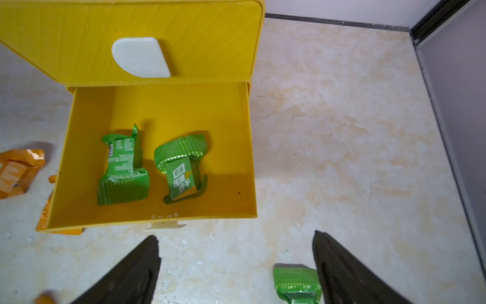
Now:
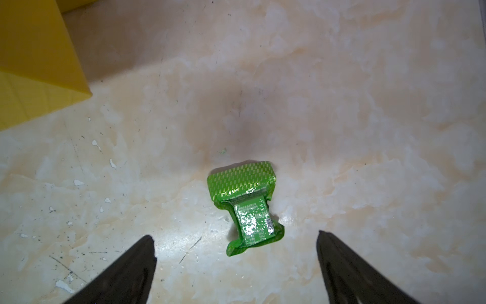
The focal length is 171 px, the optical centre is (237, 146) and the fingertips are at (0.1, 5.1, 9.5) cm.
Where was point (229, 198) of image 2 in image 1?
[287, 291]
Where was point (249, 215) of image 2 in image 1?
out of view
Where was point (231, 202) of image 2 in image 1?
[289, 295]
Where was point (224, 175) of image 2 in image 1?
[285, 271]
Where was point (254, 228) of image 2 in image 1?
out of view
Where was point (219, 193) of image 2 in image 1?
[281, 285]
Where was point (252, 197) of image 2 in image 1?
[304, 297]
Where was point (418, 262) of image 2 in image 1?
out of view
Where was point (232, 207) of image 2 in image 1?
[289, 300]
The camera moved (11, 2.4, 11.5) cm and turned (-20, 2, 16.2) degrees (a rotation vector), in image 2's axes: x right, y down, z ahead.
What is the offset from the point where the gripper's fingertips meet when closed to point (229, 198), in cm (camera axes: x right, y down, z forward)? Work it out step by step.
Same point in image 1: (287, 291)
Lens distortion: small
Without the rotation = (287, 291) rotated by (20, -2, -16.2) degrees = (296, 195)
Shift in x = 296 - 229 = 67 px
Pixels from centre = 296 - 237 = 59 px
Depth = (focal length * move right - pixels from centre * move ahead) / shift = (171 * 11 - 59 * 11.5) / 67 = (1881 - 678.5) / 67 = 1202.5 / 67 = 17.9 cm
Right of the camera: about -0.8 cm
Down from the camera: about 5.0 cm
Offset = (right, down, depth) - fingertips = (-0.8, 5.0, 17.9) - (0.1, 5.1, 9.5) = (-0.9, -0.1, 8.4) cm
Between the fingers? no
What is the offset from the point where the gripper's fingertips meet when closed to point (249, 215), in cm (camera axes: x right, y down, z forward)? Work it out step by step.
Same point in image 1: out of view, so can't triangulate
Estimated depth: about 17.1 cm
Right of the camera: about 1.3 cm
Down from the camera: about 6.4 cm
Offset = (right, down, depth) - fingertips = (1.3, 6.4, 17.1) - (0.1, 5.1, 9.5) = (1.2, 1.3, 7.6) cm
Between the fingers? no
